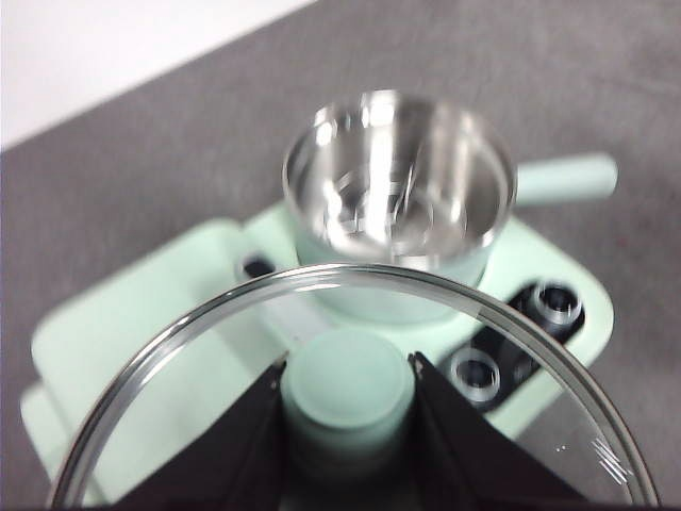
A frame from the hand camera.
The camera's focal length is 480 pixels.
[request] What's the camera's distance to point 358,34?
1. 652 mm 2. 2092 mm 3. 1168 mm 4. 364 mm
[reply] 1
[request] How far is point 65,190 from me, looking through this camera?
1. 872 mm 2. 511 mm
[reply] 2
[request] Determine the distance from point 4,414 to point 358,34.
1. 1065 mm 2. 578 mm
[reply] 2
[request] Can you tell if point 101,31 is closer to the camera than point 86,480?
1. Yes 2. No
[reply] 2
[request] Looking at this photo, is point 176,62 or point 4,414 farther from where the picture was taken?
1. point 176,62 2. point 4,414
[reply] 1
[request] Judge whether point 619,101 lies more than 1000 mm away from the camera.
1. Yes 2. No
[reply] 2
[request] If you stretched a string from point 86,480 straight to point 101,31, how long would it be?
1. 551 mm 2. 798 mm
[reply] 1
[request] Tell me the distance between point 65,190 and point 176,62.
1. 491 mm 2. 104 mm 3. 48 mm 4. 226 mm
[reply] 4
